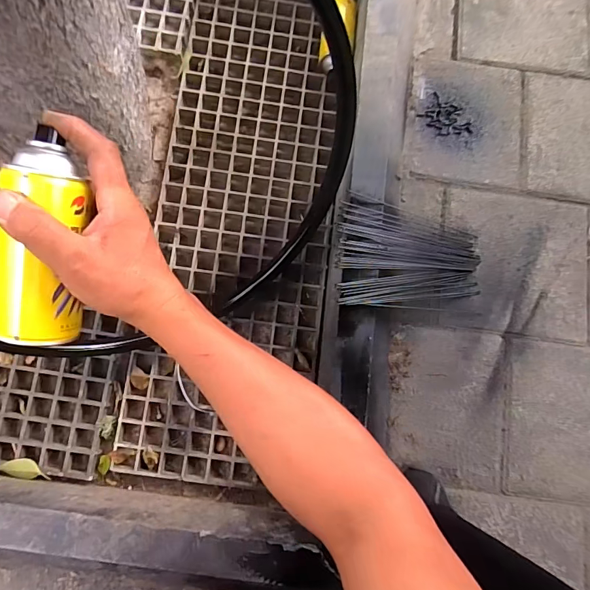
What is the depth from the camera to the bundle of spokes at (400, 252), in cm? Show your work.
Edges: (337, 255), (480, 255)
Real size parallel to the image plane ≈ 22.9 cm
Size in pixels = 480 - 337 = 143 px
Focal length ≈ 410 px
Distance from the camera = focal length × real size / size in pixels = 410 × 22.9 / 143 = 65.7 cm
